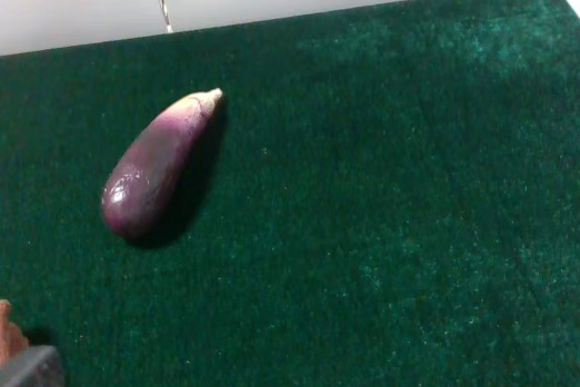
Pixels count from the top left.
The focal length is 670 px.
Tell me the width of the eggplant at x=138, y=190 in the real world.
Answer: 4.1 cm
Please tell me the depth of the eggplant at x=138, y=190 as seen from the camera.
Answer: 47.2 cm
